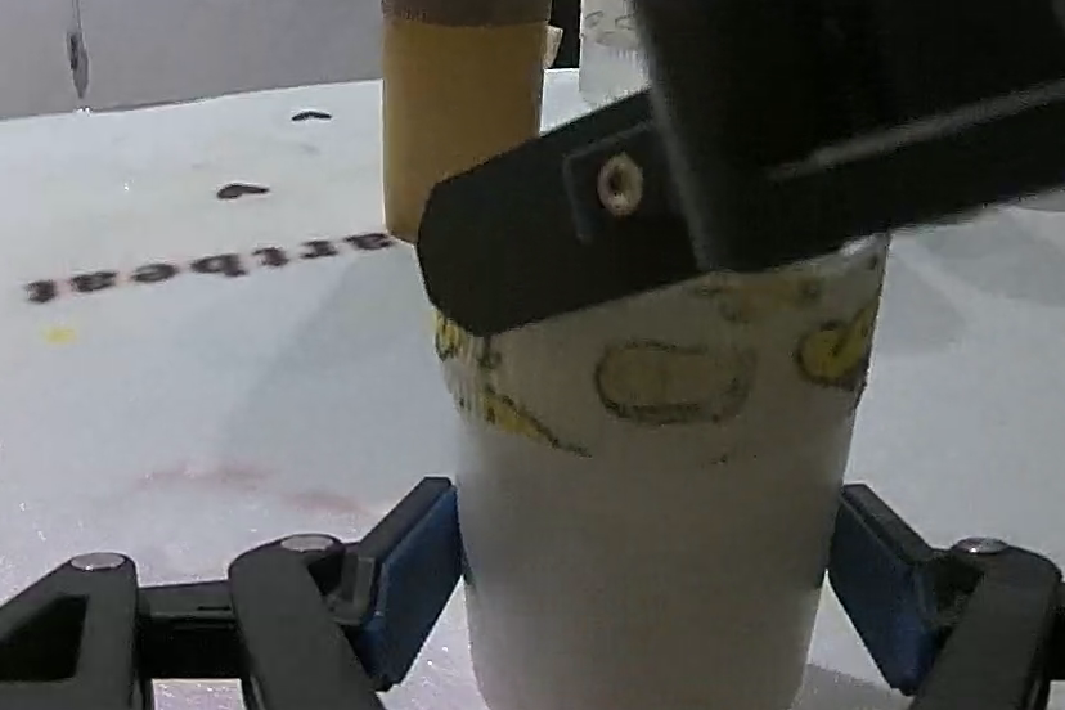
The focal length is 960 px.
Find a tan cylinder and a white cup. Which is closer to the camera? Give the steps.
Tan cylinder: at (466, 21), depth ≈ 36.4 cm
White cup: at (651, 467), depth ≈ 10.3 cm
Compare the depths: 10.3 < 36.4
Answer: white cup
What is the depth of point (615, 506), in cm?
10.5
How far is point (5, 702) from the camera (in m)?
0.06
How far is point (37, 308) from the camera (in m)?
0.31
